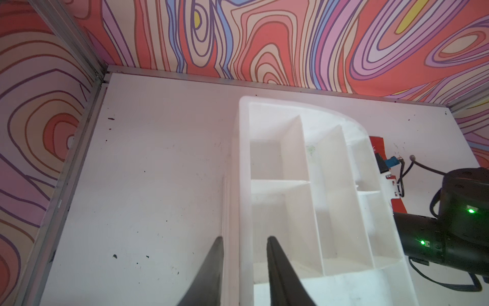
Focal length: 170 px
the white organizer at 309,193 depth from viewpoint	15.4cm
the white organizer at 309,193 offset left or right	right: 5.8cm
